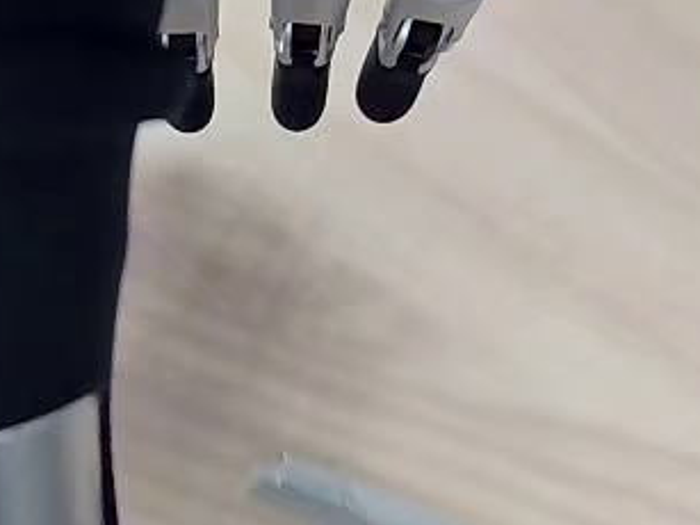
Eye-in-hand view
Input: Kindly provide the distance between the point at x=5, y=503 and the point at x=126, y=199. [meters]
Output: 0.033m
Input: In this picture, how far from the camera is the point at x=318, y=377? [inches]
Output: 10.4in
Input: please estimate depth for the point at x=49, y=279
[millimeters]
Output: 62mm
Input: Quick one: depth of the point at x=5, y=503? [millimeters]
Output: 60mm
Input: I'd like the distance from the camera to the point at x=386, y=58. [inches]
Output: 6.9in
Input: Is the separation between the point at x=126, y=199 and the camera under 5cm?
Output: no
